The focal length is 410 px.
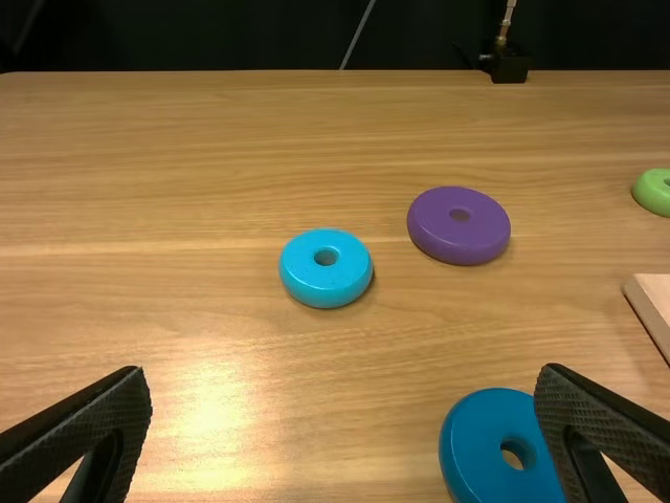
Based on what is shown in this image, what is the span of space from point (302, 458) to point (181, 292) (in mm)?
135

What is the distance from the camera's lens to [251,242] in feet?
1.01

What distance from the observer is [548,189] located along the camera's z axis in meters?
0.37

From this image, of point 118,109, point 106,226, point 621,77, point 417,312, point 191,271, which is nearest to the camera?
point 417,312

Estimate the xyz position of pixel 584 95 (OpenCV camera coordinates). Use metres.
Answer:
(0.320, -0.200, 0.526)

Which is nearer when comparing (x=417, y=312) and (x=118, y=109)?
(x=417, y=312)

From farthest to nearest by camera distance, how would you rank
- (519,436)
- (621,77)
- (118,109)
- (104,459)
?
(621,77), (118,109), (519,436), (104,459)

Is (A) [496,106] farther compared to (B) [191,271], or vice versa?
(A) [496,106]

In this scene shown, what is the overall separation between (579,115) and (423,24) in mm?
256

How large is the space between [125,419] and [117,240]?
27.0 centimetres

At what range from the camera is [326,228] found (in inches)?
11.49

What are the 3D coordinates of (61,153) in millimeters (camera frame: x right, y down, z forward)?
(-270, -94, 395)

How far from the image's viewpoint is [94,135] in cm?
42.2

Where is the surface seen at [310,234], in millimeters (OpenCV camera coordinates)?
(-20, -11, 288)

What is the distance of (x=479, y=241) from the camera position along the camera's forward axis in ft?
0.94

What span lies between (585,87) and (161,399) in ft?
2.03

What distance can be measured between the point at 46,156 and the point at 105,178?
7.9 centimetres

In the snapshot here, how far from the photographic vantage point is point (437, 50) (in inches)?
23.97

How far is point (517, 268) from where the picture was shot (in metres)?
0.29

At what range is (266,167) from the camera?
1.261 feet

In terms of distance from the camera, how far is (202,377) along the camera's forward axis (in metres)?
0.23

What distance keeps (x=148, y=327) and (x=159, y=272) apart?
4.6 centimetres

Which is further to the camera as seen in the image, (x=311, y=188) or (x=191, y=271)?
(x=311, y=188)
